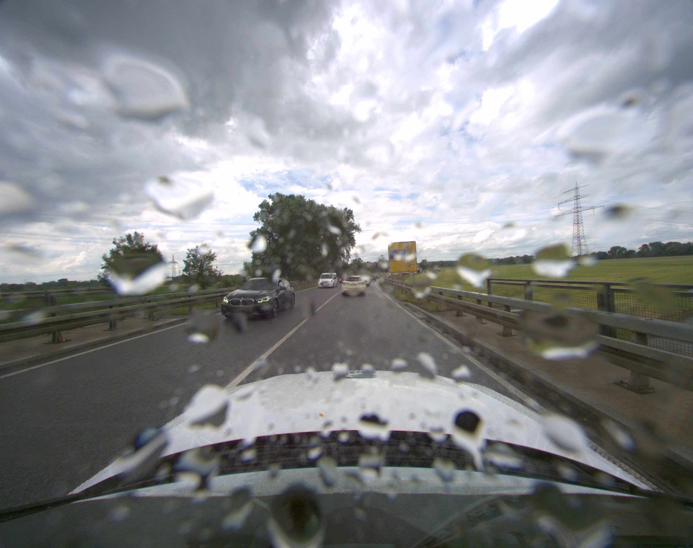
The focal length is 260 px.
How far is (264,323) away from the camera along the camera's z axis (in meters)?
8.27

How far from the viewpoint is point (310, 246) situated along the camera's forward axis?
71.7 m

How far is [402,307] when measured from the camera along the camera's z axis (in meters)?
11.8

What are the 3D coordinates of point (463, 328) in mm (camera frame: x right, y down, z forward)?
(2866, 1401, 6625)

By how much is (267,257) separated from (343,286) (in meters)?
62.1

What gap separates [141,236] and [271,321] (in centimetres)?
3357

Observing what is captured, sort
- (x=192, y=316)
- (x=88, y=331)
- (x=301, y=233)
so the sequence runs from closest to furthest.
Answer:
1. (x=88, y=331)
2. (x=192, y=316)
3. (x=301, y=233)

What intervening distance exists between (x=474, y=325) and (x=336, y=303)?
26.6 ft

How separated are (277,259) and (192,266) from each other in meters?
30.4

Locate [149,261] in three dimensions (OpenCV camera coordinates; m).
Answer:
(-26.11, -1.39, 33.60)

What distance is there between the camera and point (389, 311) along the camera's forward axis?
33.9ft

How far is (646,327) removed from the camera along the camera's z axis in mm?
2880

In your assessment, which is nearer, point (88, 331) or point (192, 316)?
point (88, 331)

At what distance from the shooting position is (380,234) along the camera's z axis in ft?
127

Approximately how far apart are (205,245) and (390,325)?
47.0 m

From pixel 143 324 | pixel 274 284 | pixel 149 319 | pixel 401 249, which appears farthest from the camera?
pixel 401 249

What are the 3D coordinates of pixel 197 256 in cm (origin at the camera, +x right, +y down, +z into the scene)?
(-2662, -277, 4476)

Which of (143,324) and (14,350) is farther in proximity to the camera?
(143,324)

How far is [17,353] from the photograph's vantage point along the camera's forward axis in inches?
203

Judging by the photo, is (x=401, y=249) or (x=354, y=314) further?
(x=401, y=249)

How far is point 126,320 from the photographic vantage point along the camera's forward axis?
873 centimetres

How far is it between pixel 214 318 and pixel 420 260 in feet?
106

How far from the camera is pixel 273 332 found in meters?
6.94
